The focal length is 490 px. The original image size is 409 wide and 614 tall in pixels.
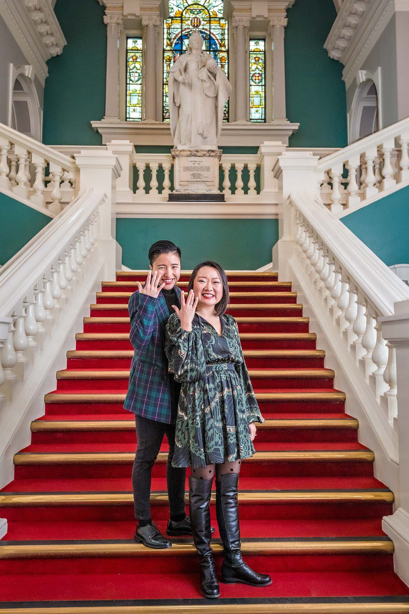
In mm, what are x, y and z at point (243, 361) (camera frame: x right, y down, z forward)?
(170, 236, 2150)

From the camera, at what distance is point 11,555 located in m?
2.17

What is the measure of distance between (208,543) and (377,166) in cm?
469

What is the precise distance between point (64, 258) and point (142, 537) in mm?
2343

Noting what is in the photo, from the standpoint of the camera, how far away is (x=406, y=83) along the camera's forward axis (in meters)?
8.04

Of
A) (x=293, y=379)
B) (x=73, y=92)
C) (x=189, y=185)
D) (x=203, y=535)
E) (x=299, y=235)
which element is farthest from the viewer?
(x=73, y=92)

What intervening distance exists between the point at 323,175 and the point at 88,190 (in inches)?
98.4

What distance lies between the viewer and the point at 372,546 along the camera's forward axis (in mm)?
2209

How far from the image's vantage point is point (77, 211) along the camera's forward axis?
4.32 metres

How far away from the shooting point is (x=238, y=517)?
2.28 m

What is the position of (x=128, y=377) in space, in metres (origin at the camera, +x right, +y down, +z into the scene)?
(-0.53, 0.49, 3.45)

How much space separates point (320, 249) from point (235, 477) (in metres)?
2.52

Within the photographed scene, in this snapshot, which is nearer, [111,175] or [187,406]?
[187,406]

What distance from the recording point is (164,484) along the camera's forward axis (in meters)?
2.62

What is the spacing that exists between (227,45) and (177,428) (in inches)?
439

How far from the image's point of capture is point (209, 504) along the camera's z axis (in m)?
2.15

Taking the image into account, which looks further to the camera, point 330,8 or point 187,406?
point 330,8

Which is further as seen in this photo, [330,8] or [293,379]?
[330,8]

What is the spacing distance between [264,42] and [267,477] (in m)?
11.0

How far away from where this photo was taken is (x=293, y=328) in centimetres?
415

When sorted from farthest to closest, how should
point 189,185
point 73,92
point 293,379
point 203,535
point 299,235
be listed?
point 73,92, point 189,185, point 299,235, point 293,379, point 203,535

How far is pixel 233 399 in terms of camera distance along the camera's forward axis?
79.7 inches

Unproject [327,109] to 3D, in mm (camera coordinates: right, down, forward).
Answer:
(2692, -4328, 10789)
